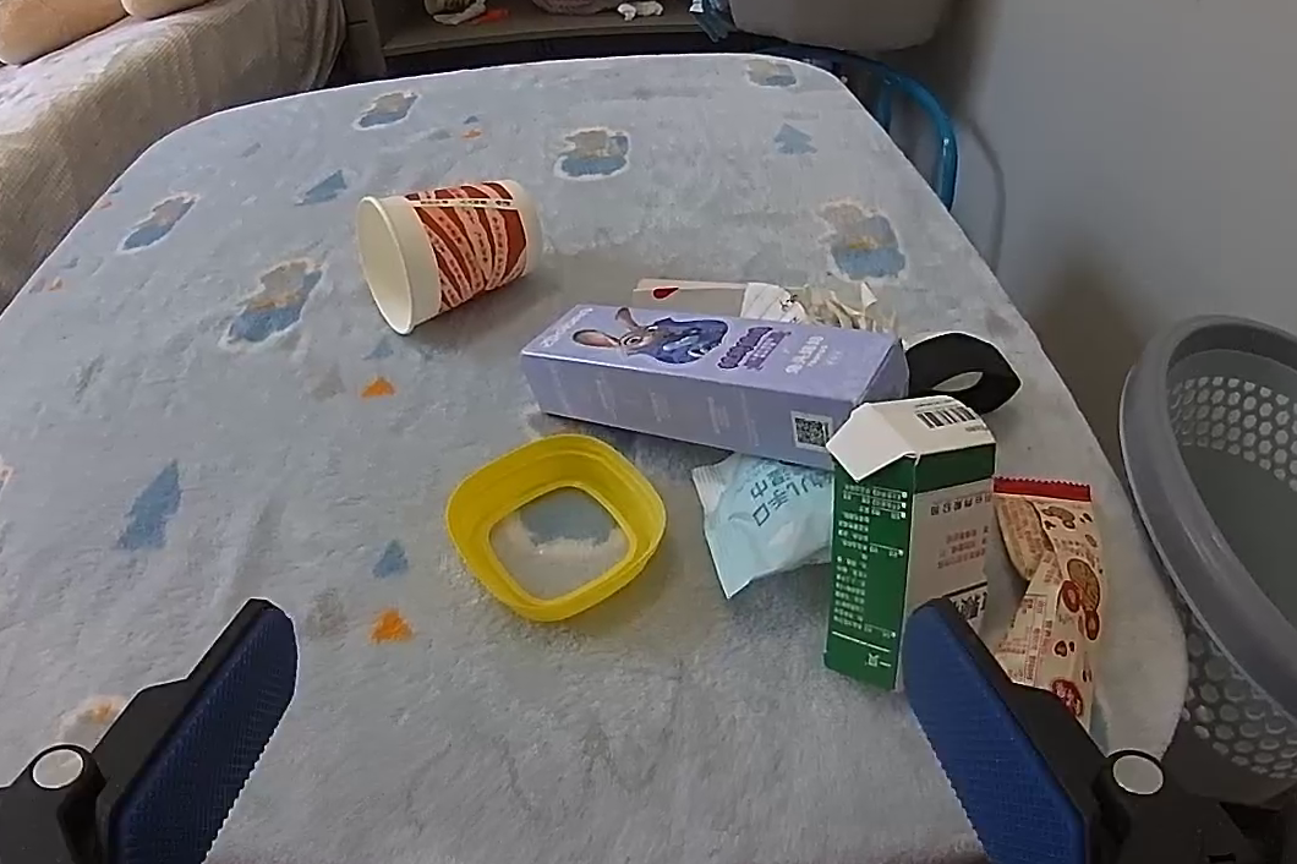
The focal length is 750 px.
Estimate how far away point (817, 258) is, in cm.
40.7
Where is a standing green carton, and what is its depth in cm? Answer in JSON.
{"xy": [902, 539], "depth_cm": 20.5}
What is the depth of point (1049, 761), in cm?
6.9
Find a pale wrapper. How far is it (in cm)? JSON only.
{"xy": [761, 520], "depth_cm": 25.1}
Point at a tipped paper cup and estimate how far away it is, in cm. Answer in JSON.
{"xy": [452, 251], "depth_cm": 34.8}
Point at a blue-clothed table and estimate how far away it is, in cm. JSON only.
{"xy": [131, 367], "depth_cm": 37.9}
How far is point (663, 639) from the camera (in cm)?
24.8
